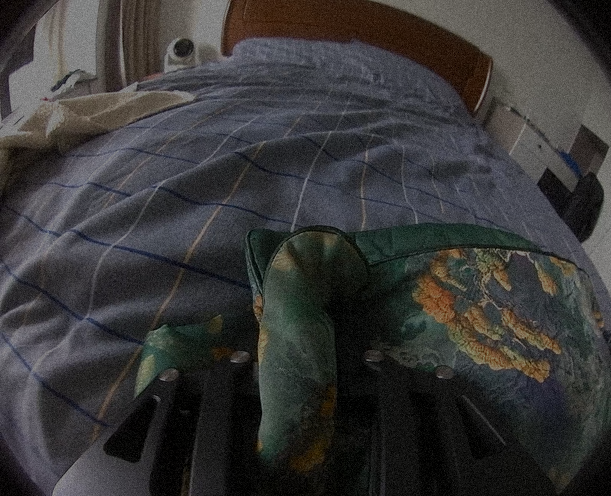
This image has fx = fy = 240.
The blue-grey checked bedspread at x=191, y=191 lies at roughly 142 mm from the camera.
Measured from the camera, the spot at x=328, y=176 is 192 mm away.
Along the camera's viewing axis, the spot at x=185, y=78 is 426 mm out.
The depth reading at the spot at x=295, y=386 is 61 mm.
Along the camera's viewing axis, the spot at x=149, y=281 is 99 mm out.
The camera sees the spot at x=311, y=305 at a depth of 82 mm.
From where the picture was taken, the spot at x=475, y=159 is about 395 mm away.
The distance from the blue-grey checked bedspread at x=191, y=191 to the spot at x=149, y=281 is 70 mm.
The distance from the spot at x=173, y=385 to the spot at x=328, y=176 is 181 mm.
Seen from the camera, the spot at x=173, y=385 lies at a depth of 62 mm.
